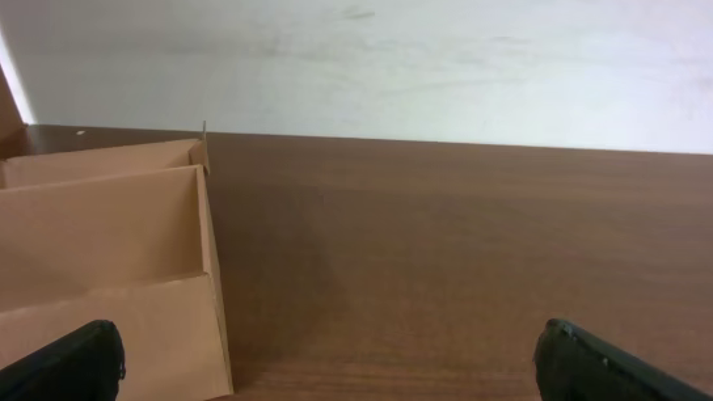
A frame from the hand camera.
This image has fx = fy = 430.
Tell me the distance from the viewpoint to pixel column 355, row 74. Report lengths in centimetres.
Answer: Close to 58.3 cm.
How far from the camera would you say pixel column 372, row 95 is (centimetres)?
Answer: 59.7 cm.
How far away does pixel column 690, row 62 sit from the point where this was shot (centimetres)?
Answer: 54.5 cm, roughly.
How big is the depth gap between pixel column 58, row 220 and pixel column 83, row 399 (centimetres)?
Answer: Close to 22.7 cm.
